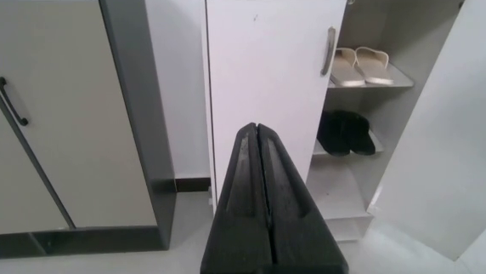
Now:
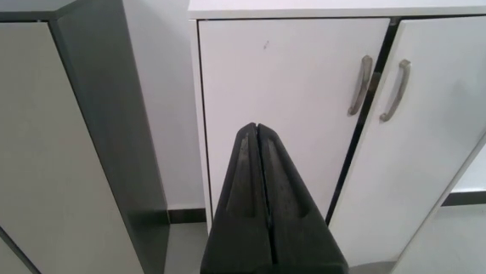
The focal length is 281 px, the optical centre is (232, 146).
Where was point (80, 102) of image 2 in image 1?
[117, 62]
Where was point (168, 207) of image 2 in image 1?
[175, 176]
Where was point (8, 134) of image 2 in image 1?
[60, 88]
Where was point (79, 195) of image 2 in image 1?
[109, 143]
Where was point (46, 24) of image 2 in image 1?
[97, 0]
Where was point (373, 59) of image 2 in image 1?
[336, 30]
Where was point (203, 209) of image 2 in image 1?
[208, 179]
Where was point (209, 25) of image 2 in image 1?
[215, 3]
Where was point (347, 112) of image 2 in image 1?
[320, 73]
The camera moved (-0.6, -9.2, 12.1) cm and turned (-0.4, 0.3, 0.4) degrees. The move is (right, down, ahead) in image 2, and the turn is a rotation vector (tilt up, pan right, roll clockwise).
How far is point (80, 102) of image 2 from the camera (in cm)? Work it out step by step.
In image 1: (117, 62)
Lens distortion: small
With the camera's turn undone = (117, 62) rotated by (0.4, -0.3, -0.4) degrees = (114, 60)
Parallax in y = 60 - 102 = -42 px
Pixels from centre = 60 - 146 = -86 px
Depth = (focal length * move down - pixels from centre * move ahead) / parallax = (281 * (-9.2) - (-86) * 12.1) / (-42) = (-2585.2 - (-1040.6)) / (-42) = -1544.6 / (-42) = 36.8 cm
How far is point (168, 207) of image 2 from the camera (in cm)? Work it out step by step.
In image 1: (175, 176)
Lens distortion: small
With the camera's turn undone = (175, 176) rotated by (0.4, -0.3, -0.4) degrees = (174, 174)
Parallax in y = 174 - 207 = -33 px
Pixels from centre = 174 - 146 = 28 px
Depth = (focal length * move down - pixels from centre * move ahead) / parallax = (281 * (-9.2) - 28 * 12.1) / (-33) = (-2585.2 - 338.8) / (-33) = -2924 / (-33) = 88.6 cm
